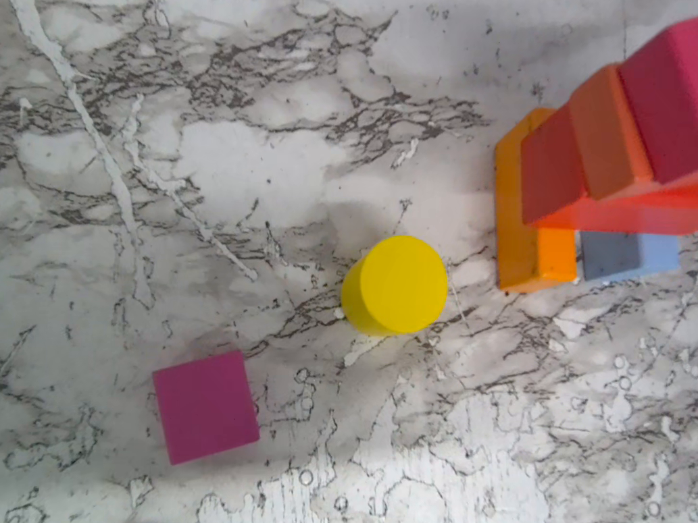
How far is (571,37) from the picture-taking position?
21.9 centimetres

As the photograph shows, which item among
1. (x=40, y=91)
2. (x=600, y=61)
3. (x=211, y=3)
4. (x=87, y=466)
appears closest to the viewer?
(x=87, y=466)

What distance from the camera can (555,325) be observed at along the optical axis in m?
0.191

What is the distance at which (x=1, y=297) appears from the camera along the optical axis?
0.149m

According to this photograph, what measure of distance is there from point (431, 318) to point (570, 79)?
131mm

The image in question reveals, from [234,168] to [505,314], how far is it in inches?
4.72

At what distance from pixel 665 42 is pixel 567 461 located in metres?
0.138

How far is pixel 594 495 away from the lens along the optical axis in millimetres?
181

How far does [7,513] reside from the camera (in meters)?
0.136

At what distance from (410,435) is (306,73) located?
14.0 cm

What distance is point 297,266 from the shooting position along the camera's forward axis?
0.174 meters

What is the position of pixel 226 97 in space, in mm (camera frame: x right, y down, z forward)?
(-49, -59, 181)

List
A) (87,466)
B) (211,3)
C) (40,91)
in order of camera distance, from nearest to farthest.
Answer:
1. (87,466)
2. (40,91)
3. (211,3)

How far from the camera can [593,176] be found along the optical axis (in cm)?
13.3

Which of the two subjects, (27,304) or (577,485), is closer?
(27,304)

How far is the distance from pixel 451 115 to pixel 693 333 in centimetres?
13.3

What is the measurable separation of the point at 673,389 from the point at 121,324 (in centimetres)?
22.1

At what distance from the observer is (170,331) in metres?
0.159

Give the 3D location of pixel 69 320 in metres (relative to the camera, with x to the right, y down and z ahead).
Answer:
(-0.100, 0.020, 0.153)

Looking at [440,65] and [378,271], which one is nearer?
[378,271]

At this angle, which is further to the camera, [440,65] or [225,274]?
[440,65]

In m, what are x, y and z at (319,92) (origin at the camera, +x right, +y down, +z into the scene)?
(-0.013, -0.063, 0.190)

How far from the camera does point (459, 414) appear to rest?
176mm
